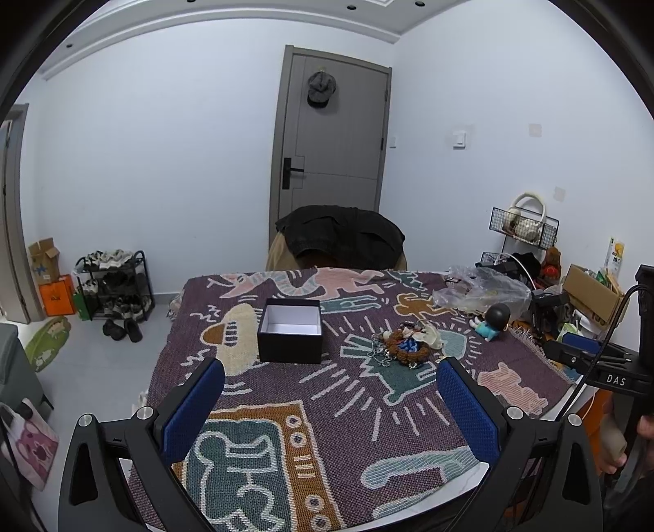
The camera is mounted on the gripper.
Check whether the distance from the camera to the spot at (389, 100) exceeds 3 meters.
No.
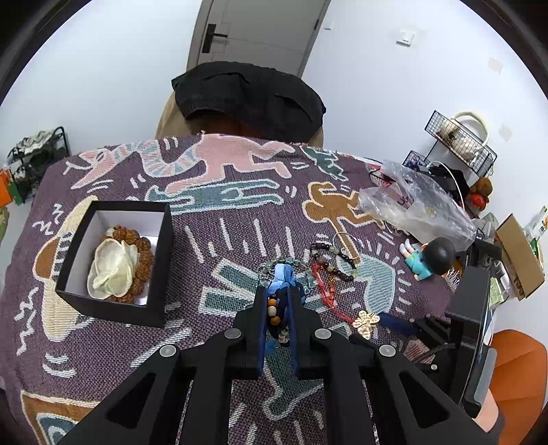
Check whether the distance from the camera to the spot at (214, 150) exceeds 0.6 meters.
No.
